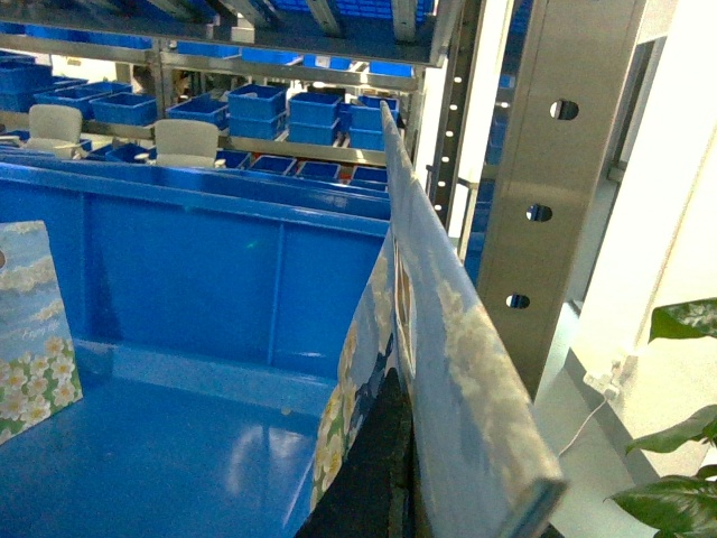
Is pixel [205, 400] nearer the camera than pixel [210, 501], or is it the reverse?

Pixel [210, 501]

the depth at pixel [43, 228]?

35.3 centimeters

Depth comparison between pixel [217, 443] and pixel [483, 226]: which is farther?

Pixel [217, 443]

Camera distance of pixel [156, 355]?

42.6 centimeters

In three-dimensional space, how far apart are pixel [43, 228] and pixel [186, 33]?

75.3 centimeters

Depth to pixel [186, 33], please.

92.9 centimeters

